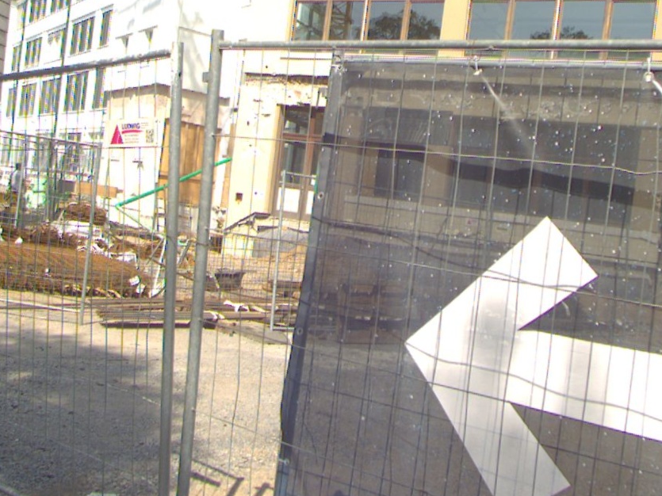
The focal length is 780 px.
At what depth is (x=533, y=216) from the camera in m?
2.24

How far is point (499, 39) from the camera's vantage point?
2055 mm

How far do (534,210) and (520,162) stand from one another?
0.48ft

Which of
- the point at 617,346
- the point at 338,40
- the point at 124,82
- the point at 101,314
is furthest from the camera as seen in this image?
the point at 124,82

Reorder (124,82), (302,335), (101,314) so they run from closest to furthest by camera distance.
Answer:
(101,314) < (302,335) < (124,82)

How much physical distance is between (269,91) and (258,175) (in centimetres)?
267

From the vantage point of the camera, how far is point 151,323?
9.37 metres

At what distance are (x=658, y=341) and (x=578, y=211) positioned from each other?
399mm

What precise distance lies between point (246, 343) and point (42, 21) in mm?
63971

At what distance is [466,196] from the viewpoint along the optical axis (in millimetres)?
2343

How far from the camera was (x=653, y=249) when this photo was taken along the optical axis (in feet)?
6.86

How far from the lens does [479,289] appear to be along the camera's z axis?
90.7 inches

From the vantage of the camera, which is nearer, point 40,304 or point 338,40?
point 338,40

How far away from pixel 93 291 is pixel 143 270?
5.27ft

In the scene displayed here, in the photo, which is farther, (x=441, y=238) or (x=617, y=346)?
(x=441, y=238)

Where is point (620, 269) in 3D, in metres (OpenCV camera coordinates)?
(0.77, 0.06, 2.11)

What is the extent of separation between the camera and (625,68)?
215cm

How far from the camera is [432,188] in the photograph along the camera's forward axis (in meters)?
2.38

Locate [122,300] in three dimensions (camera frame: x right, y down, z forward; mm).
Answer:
(-2824, 684, 10559)

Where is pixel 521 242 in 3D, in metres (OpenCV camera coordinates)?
(0.55, -0.02, 2.26)

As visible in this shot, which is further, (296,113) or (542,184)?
(296,113)

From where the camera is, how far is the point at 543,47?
200 centimetres

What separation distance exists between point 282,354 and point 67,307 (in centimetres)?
281
